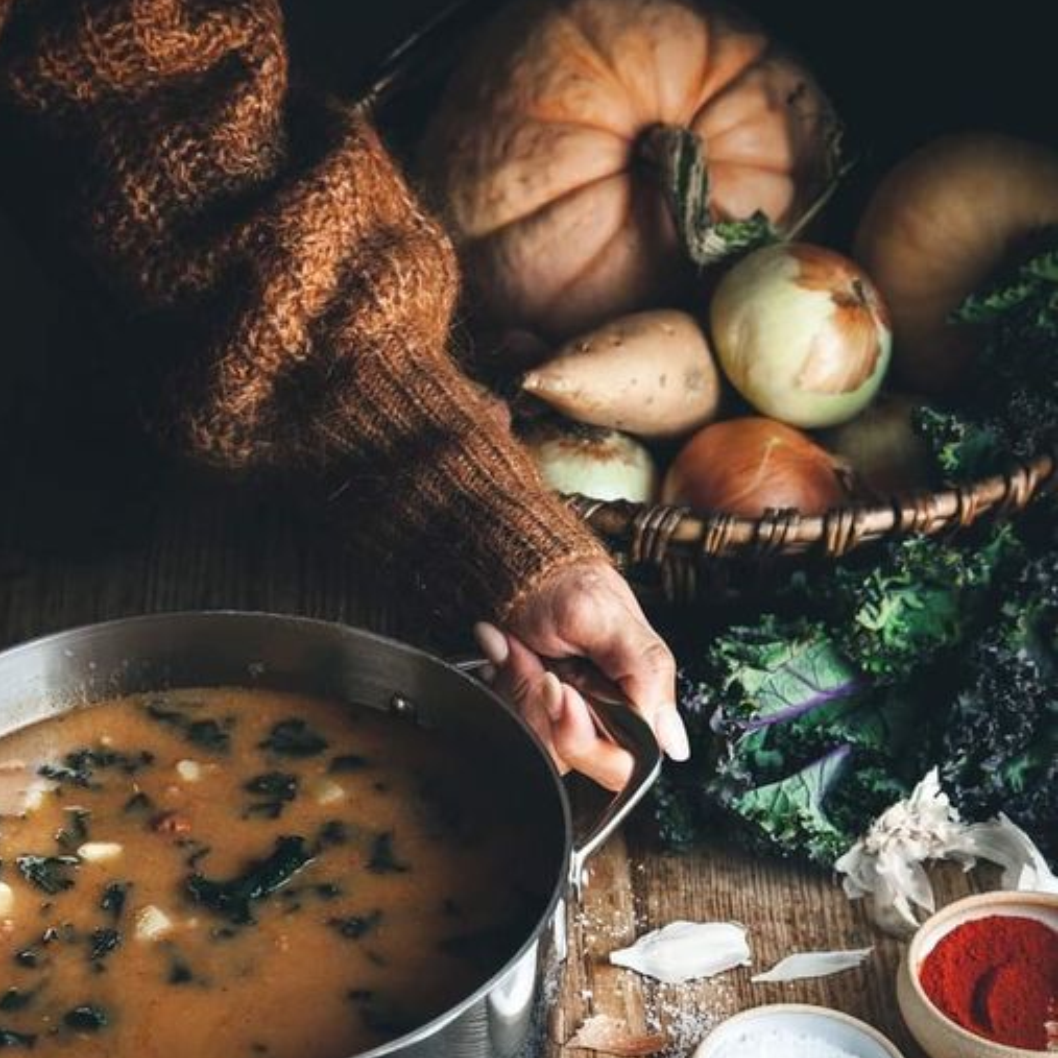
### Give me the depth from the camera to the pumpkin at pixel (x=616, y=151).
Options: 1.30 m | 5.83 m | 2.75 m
1.30 m

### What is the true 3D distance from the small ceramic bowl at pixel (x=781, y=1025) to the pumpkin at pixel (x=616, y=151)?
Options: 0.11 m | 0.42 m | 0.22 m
0.42 m

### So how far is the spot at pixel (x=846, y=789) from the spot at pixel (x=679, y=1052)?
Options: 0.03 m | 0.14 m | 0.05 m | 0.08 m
0.14 m

